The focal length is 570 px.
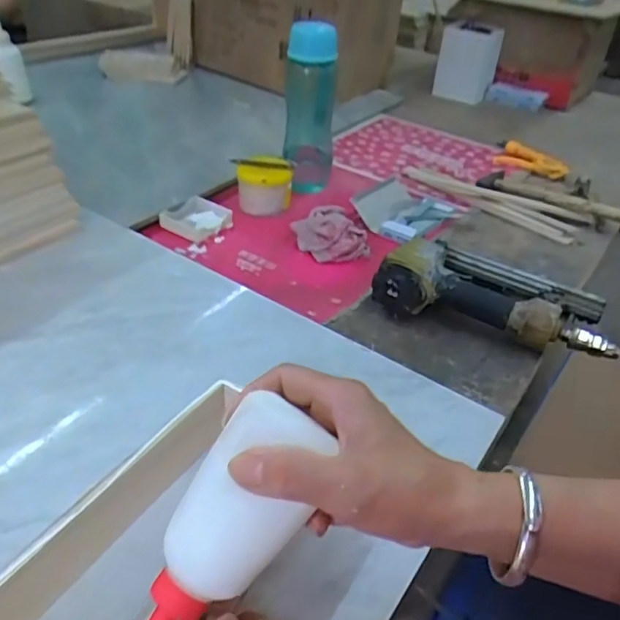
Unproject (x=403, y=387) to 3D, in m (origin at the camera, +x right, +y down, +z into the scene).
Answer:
(0.089, 0.074, 0.538)

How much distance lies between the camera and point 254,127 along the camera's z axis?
3.685 feet

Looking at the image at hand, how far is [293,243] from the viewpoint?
0.756 metres

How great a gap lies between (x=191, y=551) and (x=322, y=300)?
16.86 inches

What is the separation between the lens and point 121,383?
523 mm

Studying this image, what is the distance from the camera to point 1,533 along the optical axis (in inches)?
15.64

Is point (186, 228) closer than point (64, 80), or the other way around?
point (186, 228)

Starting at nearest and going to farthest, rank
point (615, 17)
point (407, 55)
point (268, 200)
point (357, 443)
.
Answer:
point (357, 443)
point (268, 200)
point (615, 17)
point (407, 55)

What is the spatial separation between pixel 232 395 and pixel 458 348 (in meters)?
0.273

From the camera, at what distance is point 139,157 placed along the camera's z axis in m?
0.947

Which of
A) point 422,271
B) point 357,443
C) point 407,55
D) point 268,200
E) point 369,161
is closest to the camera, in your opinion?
point 357,443

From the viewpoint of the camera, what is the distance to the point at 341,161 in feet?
3.294

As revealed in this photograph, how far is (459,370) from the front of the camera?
0.586 meters

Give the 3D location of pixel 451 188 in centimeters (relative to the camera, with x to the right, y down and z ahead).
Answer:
(23.1, -19.8, 92.8)

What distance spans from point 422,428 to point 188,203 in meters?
0.508

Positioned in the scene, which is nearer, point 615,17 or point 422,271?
point 422,271

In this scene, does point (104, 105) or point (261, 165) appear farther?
point (104, 105)

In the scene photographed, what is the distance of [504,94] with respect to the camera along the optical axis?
1368 mm

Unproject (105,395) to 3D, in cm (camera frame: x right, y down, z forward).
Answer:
(-18.3, 7.7, 50.7)

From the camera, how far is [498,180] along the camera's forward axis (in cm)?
95.1

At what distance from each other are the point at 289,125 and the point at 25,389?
1.874ft

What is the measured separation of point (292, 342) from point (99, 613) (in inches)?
11.64

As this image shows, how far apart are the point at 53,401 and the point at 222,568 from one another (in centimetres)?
28.5
